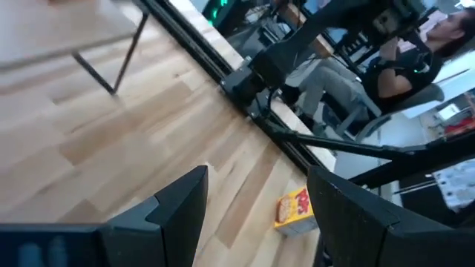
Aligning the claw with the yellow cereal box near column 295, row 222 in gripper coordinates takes 10 cm right and 26 cm down.
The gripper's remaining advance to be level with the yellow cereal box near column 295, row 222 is 28 cm.
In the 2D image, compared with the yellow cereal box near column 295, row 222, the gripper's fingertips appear higher.
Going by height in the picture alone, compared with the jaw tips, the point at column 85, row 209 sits lower.
